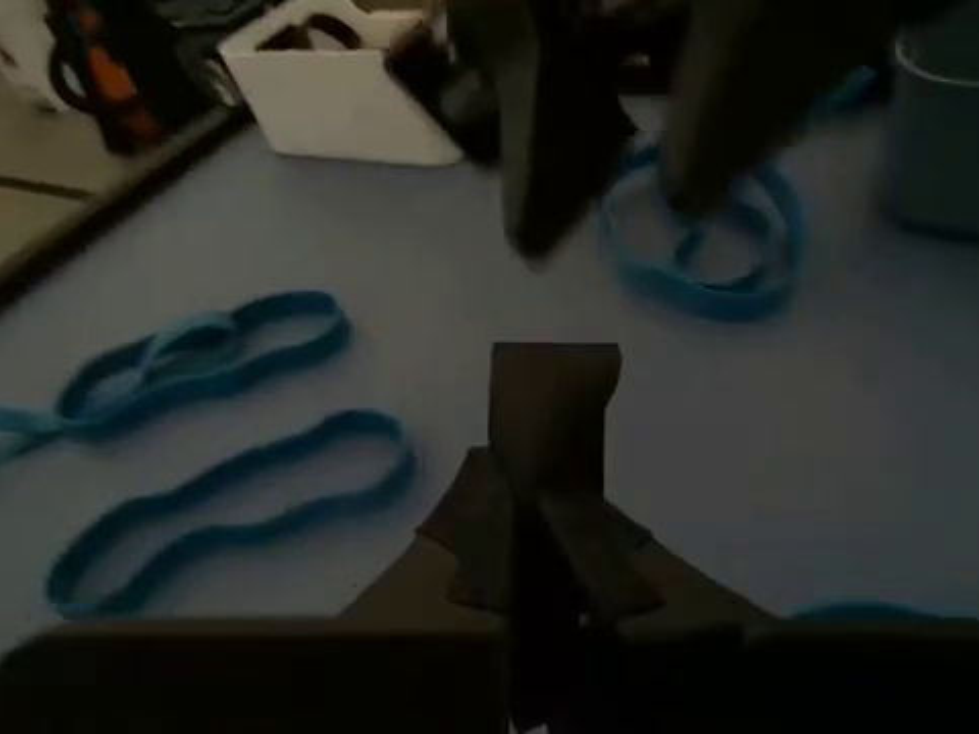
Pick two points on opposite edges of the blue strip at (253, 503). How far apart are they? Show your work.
Physical size ~ 15.2 cm
Opposite edges: (47, 591), (406, 440)
Size in the image = sqrt((406 - 47)**2 + (591 - 440)**2) = 389 px
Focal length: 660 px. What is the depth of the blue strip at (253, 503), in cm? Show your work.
Distance from the camera = focal length * physical size / size in the image = 660 * 15.2 / 389 = 25.8 cm
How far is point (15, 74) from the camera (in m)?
3.073
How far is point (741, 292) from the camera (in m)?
0.305
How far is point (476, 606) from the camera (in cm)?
6.0
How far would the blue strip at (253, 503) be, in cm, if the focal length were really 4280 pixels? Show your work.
Distance from the camera = focal length * physical size / size in the image = 4280 * 15.2 / 389 = 167.2 cm
